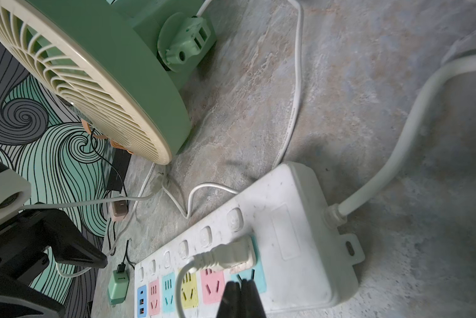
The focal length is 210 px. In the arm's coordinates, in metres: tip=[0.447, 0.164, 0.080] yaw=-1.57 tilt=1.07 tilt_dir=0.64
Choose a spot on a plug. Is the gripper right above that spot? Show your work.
Plug: pixel (233, 253)
Spot straight below the gripper: (285, 282)
Offset right in the picture ~ -0.029 m
Offset up in the picture ~ 0.013 m
Picture right, in the arm's axes = (cos(yaw), sin(yaw)) = (cos(-1.57), sin(-1.57)) = (0.001, -1.000)
Picture up, in the arm's axes = (-sin(yaw), cos(yaw)) = (1.000, 0.001)
Move = offset right * picture right + offset up * picture up = -0.029 * (0.001, -1.000) + 0.013 * (1.000, 0.001) = (0.013, 0.029) m
Target = tip + move = (0.447, 0.164) + (0.013, 0.029) = (0.460, 0.193) m
Length of the move = sqrt(0.013**2 + 0.029**2) = 0.032 m
Lined up (within 0.02 m)? 0.032 >= 0.02, so no
